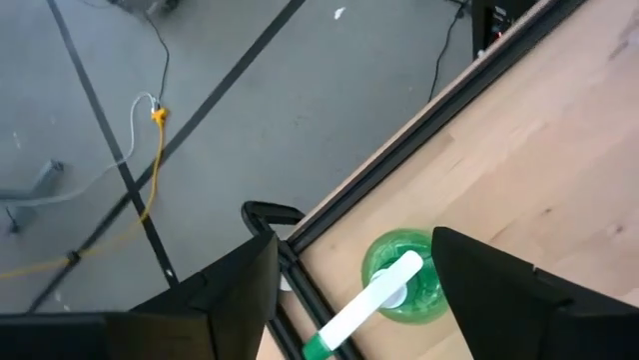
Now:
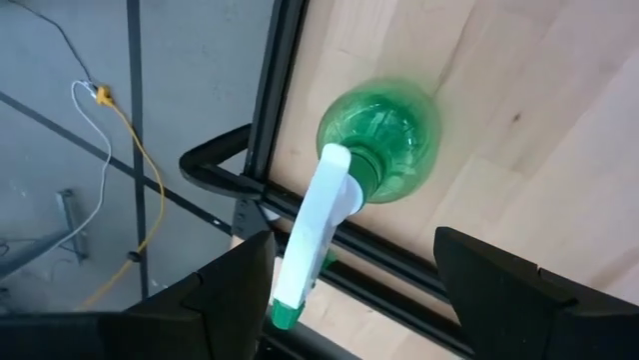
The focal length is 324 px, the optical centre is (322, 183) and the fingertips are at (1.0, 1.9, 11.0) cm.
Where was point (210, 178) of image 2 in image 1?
[261, 230]
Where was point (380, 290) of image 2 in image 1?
out of view
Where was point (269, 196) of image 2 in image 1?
[293, 269]
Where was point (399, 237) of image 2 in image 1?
out of view
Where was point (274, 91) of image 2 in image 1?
[346, 202]
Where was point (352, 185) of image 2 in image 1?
[402, 292]
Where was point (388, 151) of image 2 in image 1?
[425, 284]
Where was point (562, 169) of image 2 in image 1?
out of view
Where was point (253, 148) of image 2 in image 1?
[305, 228]
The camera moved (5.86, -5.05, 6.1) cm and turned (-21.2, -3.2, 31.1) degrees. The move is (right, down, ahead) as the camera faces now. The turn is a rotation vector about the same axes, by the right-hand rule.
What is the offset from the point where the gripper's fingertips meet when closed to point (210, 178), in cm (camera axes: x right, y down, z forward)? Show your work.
In image 1: (261, 230)
Lens distortion: small
Corrected for the turn = (261, 230) rotated by (21.2, 3.2, -31.1) degrees = (280, 135)
Shift in x = 280 - 210 = 70 px
Pixels from centre = 280 - 322 = -42 px
Depth = (focal length · move right - pixels from centre · move ahead) / shift = (324 · 5.86 - (-42) · 6.1) / 70 = (1898.64 - (-256.2)) / 70 = 2154.84 / 70 = 30.8 cm
Right of the camera = (x - centre x) · depth / focal length = (210 - 322) · 30.8 / 324 = -10.6 cm
Down from the camera = (y - centre y) · depth / focal length = (178 - 183) · 30.8 / 324 = -0.5 cm
Offset = (right, down, depth) - fingertips = (-10.6, -0.5, 30.8) - (1.0, 1.9, 11.0) = (-11.6, -2.4, 19.8) cm
Between the fingers? no
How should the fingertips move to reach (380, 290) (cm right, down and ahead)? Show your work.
In image 1: out of view, so can't triangulate
Estimated depth ≈ 32.1 cm
Right of the camera ≈ 5.9 cm
Down from the camera ≈ 10.7 cm
Offset = (right, down, depth) - fingertips = (5.9, 10.7, 32.1) - (1.0, 1.9, 11.0) = (4.9, 8.8, 21.1) cm
Between the fingers? no
